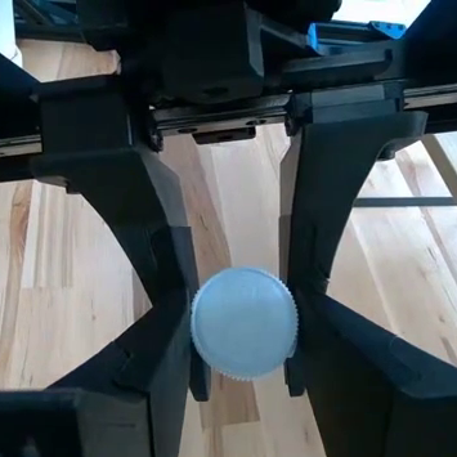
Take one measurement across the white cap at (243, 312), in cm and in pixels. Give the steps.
True size ≈ 2.5 cm
Opposite edges: (243, 268), (243, 379)
Apparent size = 379 - 268 = 111 px
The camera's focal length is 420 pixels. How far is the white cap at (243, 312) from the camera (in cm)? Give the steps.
Distance = focal length × true size / apparent size = 420 × 2.5 / 111 = 9.5 cm
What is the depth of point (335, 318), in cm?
8.4
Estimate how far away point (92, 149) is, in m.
0.105
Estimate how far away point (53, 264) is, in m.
0.342
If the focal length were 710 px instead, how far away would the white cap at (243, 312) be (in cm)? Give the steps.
Distance = focal length × true size / apparent size = 710 × 2.5 / 111 = 16.0 cm
